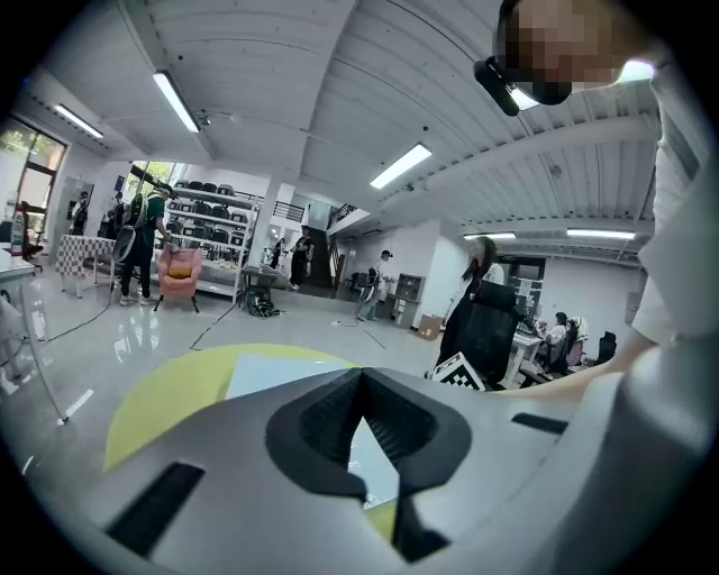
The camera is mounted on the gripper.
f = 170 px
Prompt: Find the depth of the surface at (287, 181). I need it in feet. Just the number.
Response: 10.1

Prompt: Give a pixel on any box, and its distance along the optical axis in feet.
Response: (264, 376), 0.9 ft

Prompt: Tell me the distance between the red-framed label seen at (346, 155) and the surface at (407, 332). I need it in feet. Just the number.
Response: Not visible

